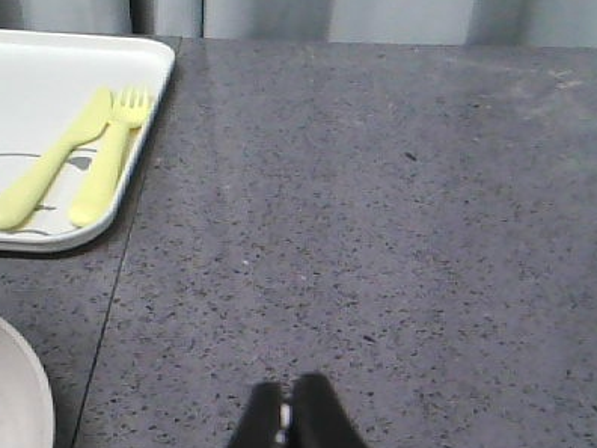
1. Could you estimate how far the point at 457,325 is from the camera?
Roughly 0.362 m from the viewpoint.
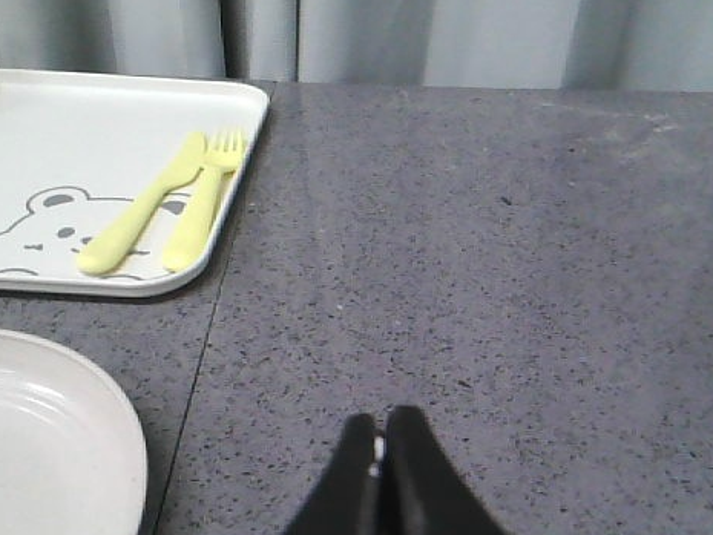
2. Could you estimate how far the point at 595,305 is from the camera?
Roughly 0.405 m from the viewpoint.
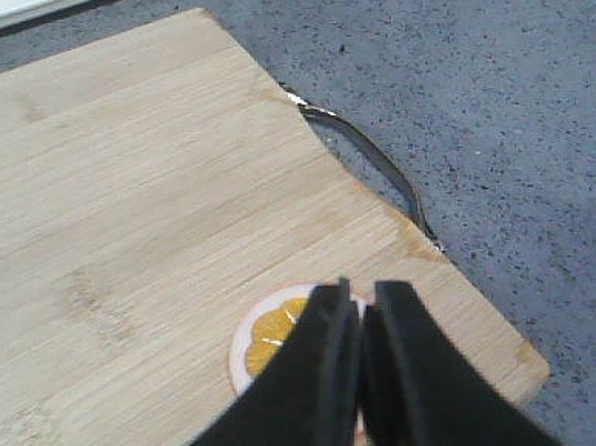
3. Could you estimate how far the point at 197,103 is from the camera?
Roughly 0.334 m from the viewpoint.
